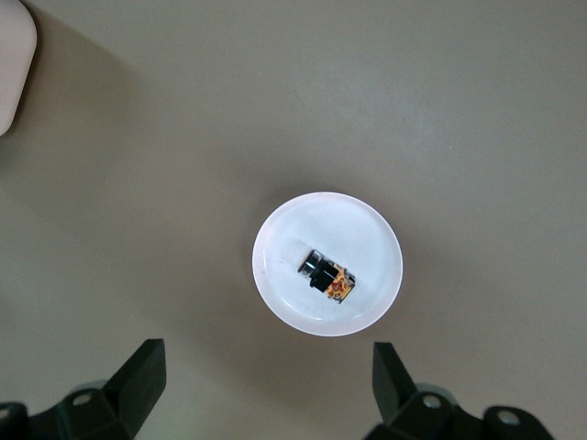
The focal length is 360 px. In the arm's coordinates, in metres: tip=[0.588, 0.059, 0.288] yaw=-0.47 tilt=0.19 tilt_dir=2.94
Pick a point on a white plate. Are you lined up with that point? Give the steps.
White plate: pixel (333, 224)
Where the gripper would land: (327, 231)
Offset right in the image: about 0.008 m
Offset up in the image: about 0.009 m
Image right, in the arm's axes = (cos(yaw), sin(yaw)) = (cos(-0.47), sin(-0.47)) = (0.892, -0.453)
Image up, in the arm's axes = (-sin(yaw), cos(yaw)) = (0.453, 0.892)
Move = offset right * image right + offset up * image up = 0.008 * (0.892, -0.453) + 0.009 * (0.453, 0.892) = (0.011, 0.004) m
Target = tip + move = (0.588, 0.059) + (0.011, 0.004) = (0.599, 0.063) m
Length of the move = sqrt(0.011^2 + 0.004^2) = 0.012 m
Lined up (within 0.02 m)? 0.012 < 0.02, so yes
